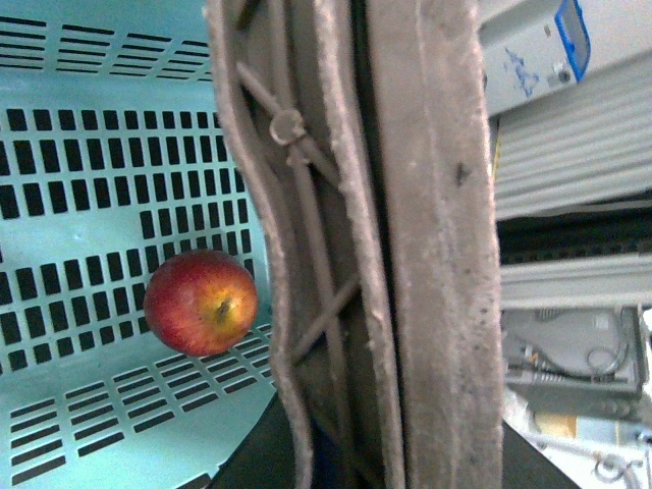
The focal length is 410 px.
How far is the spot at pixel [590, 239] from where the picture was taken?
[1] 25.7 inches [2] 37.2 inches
[1]
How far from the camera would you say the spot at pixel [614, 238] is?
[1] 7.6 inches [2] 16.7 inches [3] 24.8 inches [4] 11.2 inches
[3]
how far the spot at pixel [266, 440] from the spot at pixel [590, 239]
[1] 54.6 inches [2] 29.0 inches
[2]
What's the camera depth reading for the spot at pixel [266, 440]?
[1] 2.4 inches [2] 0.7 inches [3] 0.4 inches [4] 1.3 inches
[1]
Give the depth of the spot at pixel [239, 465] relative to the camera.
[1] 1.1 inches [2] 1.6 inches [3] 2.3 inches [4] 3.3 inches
[3]
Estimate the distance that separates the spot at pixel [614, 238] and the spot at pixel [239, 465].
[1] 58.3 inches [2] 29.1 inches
[2]
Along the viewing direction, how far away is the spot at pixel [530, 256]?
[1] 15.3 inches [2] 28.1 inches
[2]
